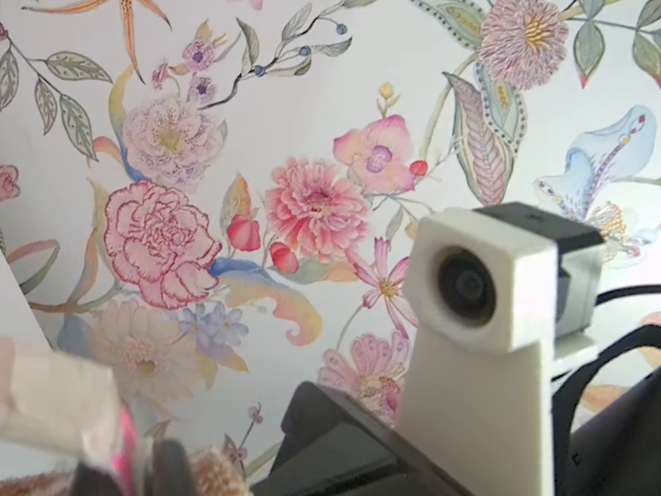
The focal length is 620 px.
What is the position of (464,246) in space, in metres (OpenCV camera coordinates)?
(0.034, -0.002, 0.189)

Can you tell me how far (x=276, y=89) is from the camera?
73.2 cm

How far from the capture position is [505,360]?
201mm

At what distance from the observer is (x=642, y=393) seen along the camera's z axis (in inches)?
10.44

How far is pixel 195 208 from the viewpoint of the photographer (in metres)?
0.74

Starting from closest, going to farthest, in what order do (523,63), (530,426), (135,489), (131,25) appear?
(135,489) < (530,426) < (131,25) < (523,63)

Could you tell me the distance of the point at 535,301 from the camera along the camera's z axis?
0.617 ft

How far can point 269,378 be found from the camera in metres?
0.77

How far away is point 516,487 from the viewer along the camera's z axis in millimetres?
209

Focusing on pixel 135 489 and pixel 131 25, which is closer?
pixel 135 489

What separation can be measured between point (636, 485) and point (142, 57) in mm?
626

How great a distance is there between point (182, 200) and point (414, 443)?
55.1cm

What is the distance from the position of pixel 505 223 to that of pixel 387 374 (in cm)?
59.5

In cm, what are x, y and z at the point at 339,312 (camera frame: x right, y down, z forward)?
(0.1, 6.5, 76.8)

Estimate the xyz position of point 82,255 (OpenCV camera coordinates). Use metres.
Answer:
(-0.305, 0.012, 0.733)

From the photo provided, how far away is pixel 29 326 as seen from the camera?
0.64 m

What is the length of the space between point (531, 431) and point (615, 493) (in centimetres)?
7.3

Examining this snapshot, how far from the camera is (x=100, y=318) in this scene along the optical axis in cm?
74.4

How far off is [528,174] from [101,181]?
48.8 centimetres

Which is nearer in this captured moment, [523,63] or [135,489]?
[135,489]

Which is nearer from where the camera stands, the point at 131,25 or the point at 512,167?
the point at 131,25

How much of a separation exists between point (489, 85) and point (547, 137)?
79 millimetres

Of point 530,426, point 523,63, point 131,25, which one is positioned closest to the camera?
point 530,426
